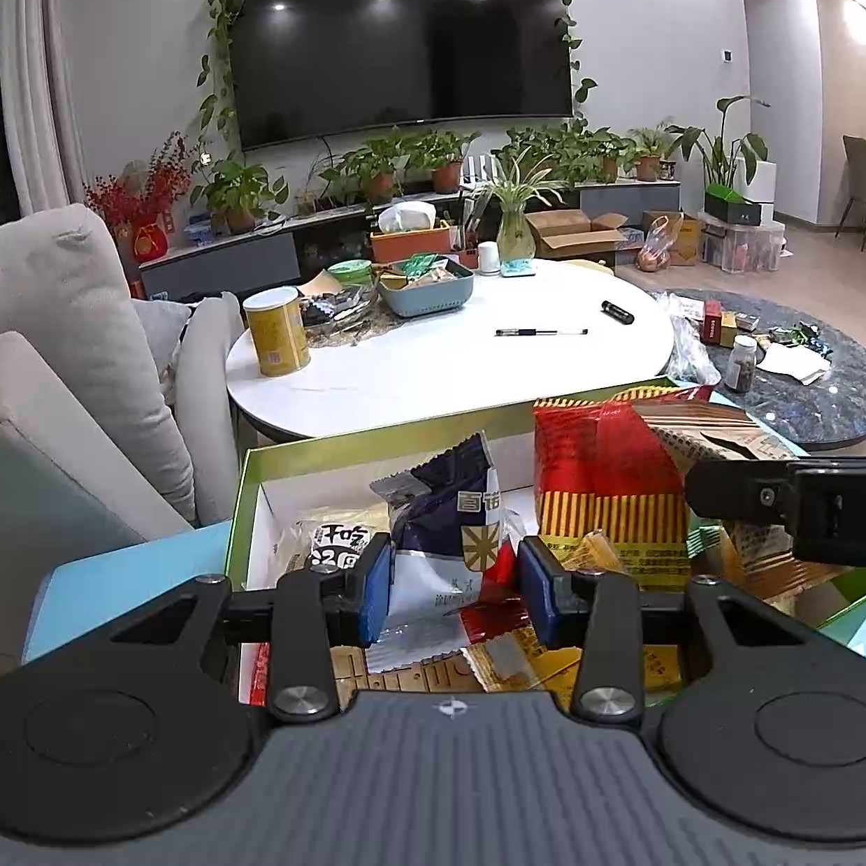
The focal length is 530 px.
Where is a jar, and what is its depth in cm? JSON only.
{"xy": [741, 363], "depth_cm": 74.4}
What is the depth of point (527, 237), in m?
1.083
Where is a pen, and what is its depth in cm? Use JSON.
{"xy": [497, 330], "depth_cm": 81.6}
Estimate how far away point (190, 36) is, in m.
1.532
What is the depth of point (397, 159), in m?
2.037
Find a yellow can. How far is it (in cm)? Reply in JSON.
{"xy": [272, 312], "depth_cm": 70.8}
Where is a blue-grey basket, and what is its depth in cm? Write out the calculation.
Position in the image: (439, 296)
Endpoints: (387, 305), (473, 277)
Apparent span = √((473 − 387)² + (305 − 277)²) = 90 px
Physical span ≈ 15.8 cm
Distance = focal length × physical span ÷ apparent span = 530 × 15.8 ÷ 90 = 93.0 cm
